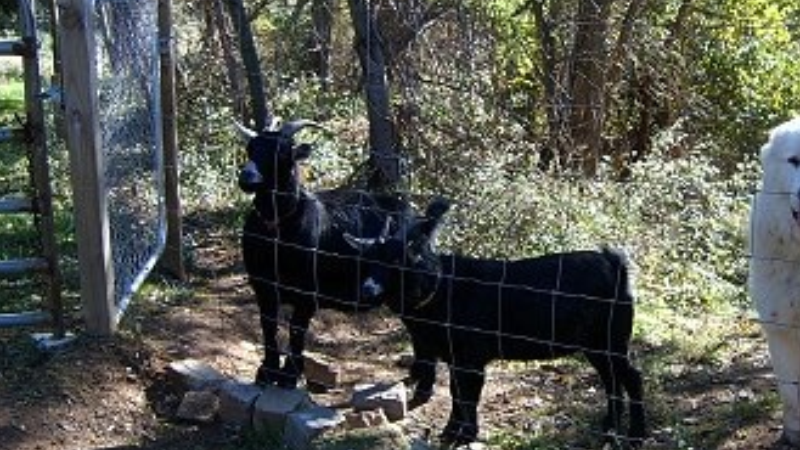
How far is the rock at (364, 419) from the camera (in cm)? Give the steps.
Opposite edges: (345, 421), (387, 418)
True span ≈ 21.2 cm
Apparent span = √((387 - 345)² + (421 - 418)²) = 42 px
Focal length ≈ 1200 px
Depth = focal length · true span / apparent span = 1200 · 21.2 / 42 = 605.7 cm
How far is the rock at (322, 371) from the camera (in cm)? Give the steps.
Opposite edges: (322, 355), (322, 390)
True span ≈ 19.5 cm
Apparent span = 390 - 355 = 35 px
Depth = focal length · true span / apparent span = 1200 · 19.5 / 35 = 668.6 cm
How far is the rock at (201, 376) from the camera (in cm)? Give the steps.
Opposite edges: (168, 377), (229, 377)
True span ≈ 32.0 cm
Apparent span = 229 - 168 = 61 px
Depth = focal length · true span / apparent span = 1200 · 32.0 / 61 = 629.5 cm
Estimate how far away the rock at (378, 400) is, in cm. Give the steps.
Opposite edges: (349, 402), (407, 401)
True span ≈ 30.3 cm
Apparent span = √((407 - 349)² + (402 - 401)²) = 58 px
Depth = focal length · true span / apparent span = 1200 · 30.3 / 58 = 626.9 cm
